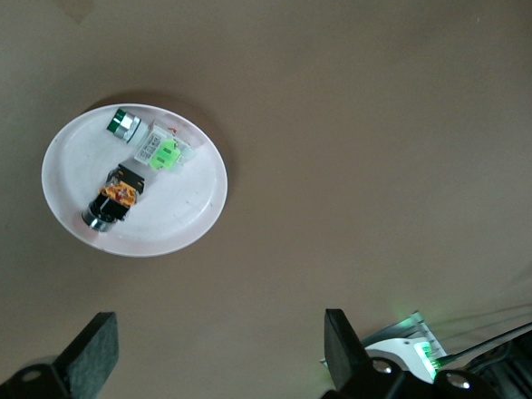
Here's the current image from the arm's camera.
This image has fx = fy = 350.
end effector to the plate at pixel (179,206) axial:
24 centimeters
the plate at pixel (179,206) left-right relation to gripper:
left
